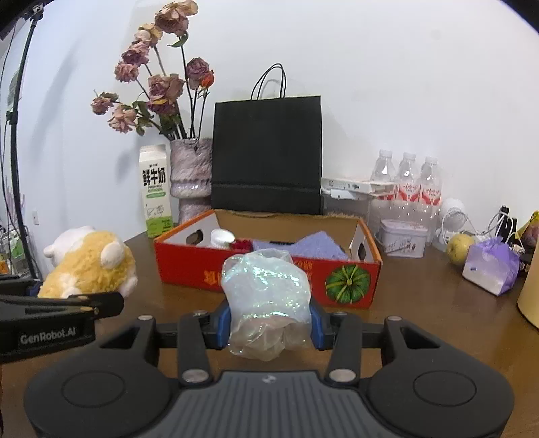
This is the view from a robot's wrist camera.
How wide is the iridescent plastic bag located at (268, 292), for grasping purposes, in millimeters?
Around 39 millimeters.
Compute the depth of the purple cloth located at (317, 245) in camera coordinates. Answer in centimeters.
Around 40 centimeters.
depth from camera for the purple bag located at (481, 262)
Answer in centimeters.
Around 34 centimeters.
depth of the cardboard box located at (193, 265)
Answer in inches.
Around 14 inches.
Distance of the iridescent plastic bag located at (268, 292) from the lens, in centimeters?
Around 12 centimeters.
